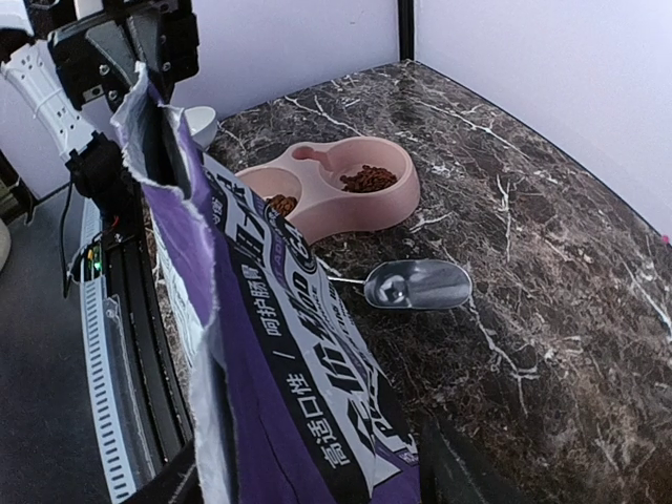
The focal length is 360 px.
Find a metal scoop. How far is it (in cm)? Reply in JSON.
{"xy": [425, 284], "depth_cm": 35.8}
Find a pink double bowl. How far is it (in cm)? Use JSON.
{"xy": [307, 173], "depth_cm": 48.6}
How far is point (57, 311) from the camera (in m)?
0.450
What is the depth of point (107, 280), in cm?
47.6
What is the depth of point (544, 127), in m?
0.581
